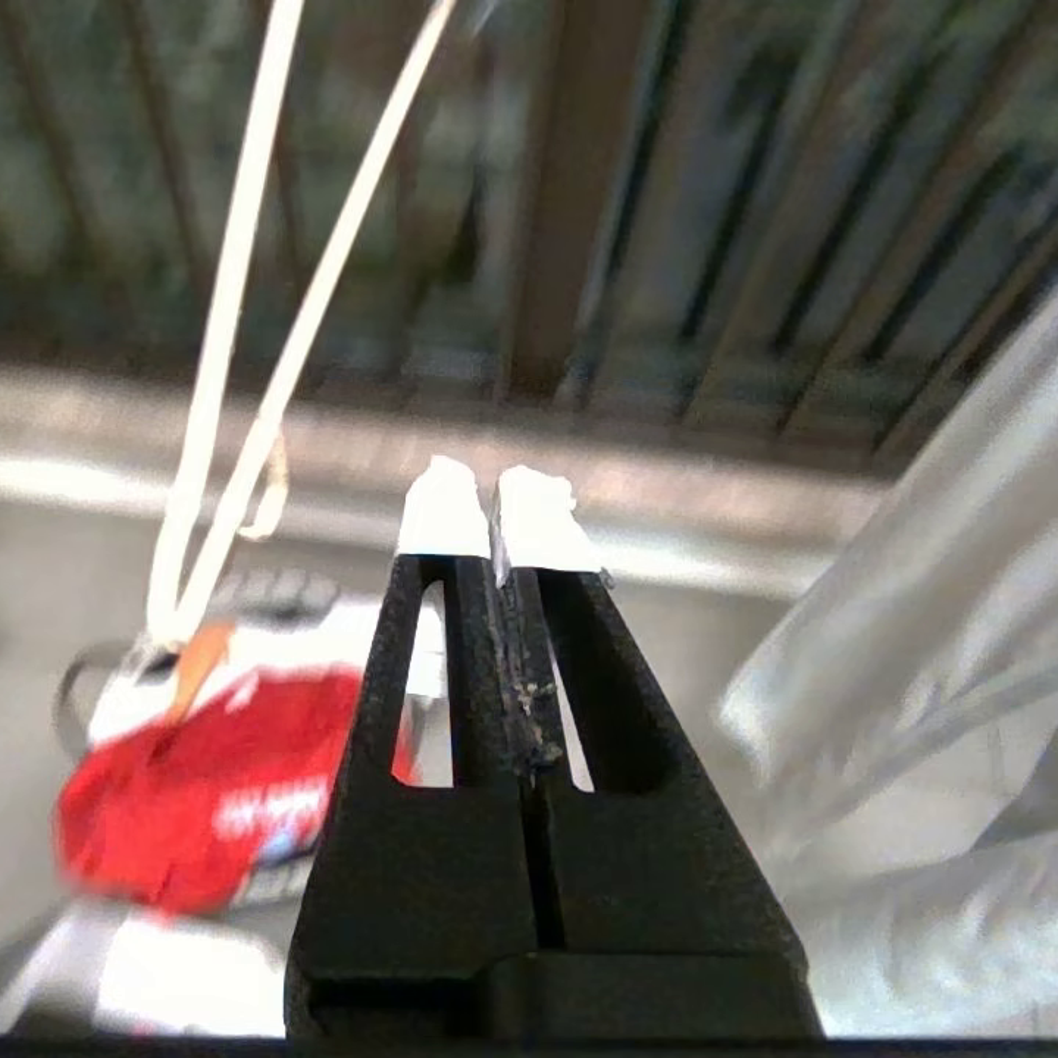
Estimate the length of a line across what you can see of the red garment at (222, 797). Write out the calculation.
Physical span: about 17.4 cm
Edges: (186, 719), (253, 864)
Span in pixels = sqrt((253 - 186)^2 + (864 - 719)^2) = 160 px
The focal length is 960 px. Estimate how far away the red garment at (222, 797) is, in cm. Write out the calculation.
Distance from the camera = focal length * physical span / span in pixels = 960 * 17.4 / 160 = 104.4 cm
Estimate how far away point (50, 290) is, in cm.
127.0
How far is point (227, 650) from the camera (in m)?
1.130
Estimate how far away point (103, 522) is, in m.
1.541
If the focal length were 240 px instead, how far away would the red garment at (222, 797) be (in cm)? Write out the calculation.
Distance from the camera = focal length * physical span / span in pixels = 240 * 17.4 / 160 = 26.1 cm
